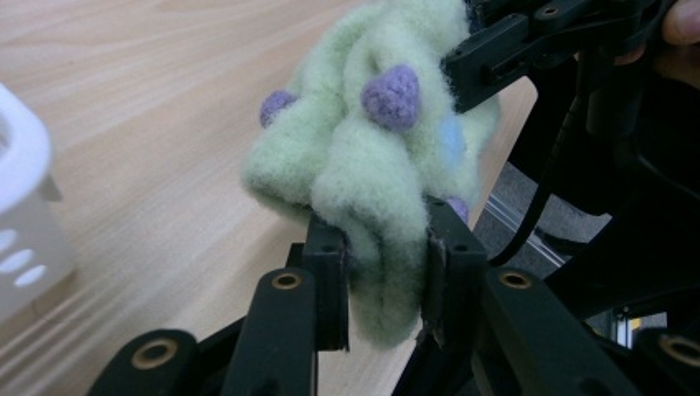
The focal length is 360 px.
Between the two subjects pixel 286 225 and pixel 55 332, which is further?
pixel 286 225

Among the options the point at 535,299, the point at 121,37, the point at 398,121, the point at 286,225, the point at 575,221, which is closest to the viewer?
the point at 535,299

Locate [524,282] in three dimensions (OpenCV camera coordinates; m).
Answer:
(0.034, 0.016, 0.068)

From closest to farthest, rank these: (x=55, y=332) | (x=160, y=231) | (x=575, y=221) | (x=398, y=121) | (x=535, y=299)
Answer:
(x=535, y=299) < (x=398, y=121) < (x=55, y=332) < (x=160, y=231) < (x=575, y=221)

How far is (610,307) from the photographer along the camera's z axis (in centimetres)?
36.9

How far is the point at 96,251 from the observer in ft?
0.48

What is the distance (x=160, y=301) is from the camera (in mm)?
148

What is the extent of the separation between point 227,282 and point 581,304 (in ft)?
1.25

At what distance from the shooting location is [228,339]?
65mm

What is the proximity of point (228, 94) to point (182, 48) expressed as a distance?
44 mm

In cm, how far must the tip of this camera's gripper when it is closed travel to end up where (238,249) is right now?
9.0

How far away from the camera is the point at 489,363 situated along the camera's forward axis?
0.220 ft

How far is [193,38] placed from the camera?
0.23 m

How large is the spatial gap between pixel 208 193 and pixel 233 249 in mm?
33

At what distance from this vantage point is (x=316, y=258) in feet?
0.24

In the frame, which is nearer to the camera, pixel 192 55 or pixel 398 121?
pixel 398 121

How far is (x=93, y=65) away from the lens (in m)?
0.19

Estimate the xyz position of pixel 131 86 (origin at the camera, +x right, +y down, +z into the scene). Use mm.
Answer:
(-120, -61, 196)

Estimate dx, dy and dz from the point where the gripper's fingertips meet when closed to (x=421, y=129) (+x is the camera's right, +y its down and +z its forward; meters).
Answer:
(0.008, -0.024, -0.020)

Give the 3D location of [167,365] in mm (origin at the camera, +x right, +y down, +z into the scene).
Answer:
(-26, 25, 52)

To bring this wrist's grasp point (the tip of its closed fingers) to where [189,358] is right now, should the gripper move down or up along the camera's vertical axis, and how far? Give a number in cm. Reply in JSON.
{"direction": "down", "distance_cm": 1.8}

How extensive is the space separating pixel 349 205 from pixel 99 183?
140 millimetres

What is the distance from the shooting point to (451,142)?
0.10 meters

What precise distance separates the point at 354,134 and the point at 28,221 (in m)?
0.10

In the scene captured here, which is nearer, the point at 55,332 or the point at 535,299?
the point at 535,299

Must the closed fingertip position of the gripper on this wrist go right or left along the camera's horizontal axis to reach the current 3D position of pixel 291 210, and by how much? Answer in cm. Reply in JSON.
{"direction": "left", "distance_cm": 2.6}

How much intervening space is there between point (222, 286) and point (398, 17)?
0.13 meters
